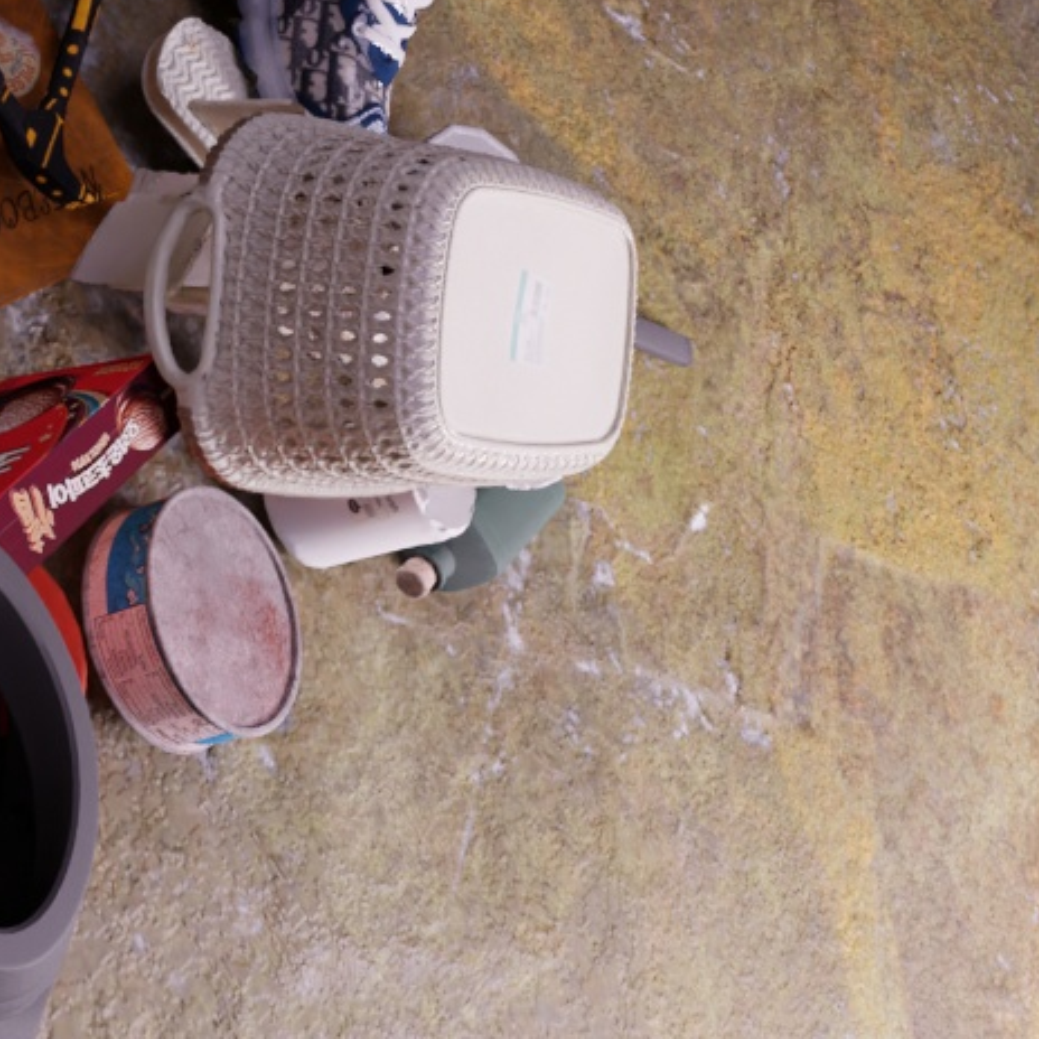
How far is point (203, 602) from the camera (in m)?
1.031
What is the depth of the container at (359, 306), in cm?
98.9
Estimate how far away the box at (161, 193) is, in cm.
108.5
